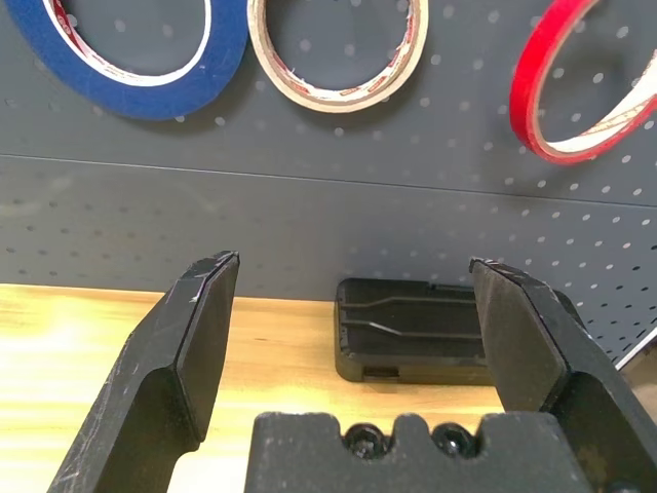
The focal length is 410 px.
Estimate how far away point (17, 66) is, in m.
0.229
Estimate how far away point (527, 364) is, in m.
0.091
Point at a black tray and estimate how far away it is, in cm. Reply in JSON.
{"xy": [411, 329], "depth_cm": 31.1}
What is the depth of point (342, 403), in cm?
29.1
